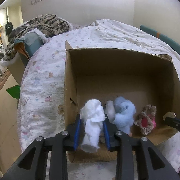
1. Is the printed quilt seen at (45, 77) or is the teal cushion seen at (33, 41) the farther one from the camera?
The teal cushion sits farther back.
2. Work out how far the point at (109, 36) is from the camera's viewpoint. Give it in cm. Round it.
69 centimetres or so.
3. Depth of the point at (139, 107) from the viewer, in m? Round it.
About 0.21 metres from the camera.
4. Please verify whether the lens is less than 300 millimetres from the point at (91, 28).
no
